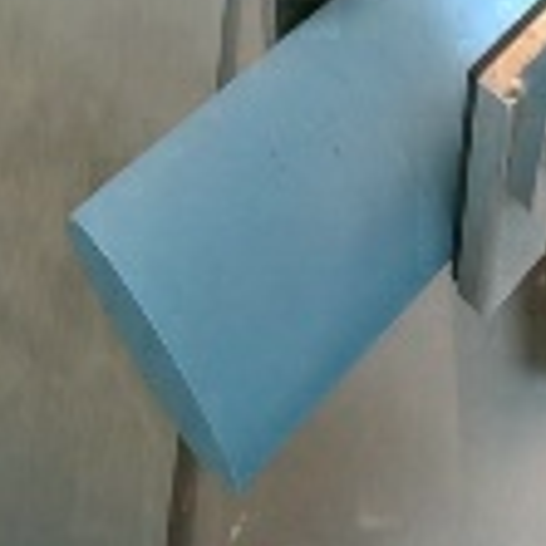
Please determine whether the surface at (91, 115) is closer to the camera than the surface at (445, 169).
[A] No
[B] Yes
A
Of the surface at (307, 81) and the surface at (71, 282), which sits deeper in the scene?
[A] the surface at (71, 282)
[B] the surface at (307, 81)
A
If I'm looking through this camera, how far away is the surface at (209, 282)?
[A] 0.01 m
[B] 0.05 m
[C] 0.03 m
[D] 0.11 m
D
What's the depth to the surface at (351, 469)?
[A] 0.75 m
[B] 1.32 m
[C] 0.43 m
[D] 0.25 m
D
